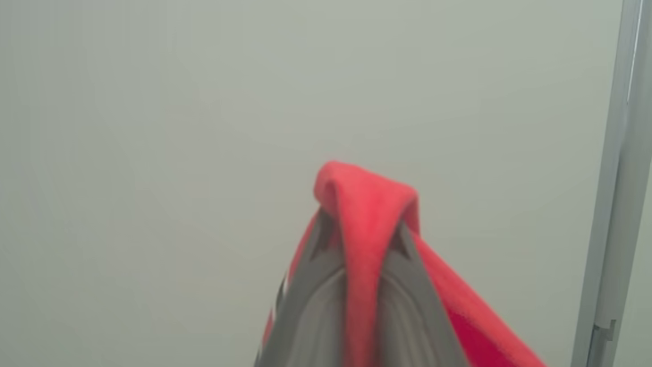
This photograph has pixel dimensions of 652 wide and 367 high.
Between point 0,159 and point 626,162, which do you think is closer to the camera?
point 0,159

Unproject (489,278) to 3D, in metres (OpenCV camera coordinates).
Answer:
(0.223, 0.130, 0.586)

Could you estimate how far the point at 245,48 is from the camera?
513mm

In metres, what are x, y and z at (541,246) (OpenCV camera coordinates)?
(0.296, 0.087, 0.583)

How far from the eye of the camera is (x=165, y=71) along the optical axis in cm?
51.3

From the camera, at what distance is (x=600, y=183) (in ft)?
1.884

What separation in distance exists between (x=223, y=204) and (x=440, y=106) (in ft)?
0.963

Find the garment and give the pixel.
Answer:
[365,200]

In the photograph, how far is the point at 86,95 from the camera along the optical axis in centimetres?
51.3

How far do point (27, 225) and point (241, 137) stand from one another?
266mm

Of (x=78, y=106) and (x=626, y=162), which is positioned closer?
(x=78, y=106)

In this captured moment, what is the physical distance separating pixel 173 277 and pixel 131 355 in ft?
0.376

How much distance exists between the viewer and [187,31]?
1.661 ft

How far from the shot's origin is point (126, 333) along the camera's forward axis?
567 millimetres

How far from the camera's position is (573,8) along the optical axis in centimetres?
51.8

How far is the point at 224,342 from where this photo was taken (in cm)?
57.7

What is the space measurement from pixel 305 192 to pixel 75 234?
273 mm
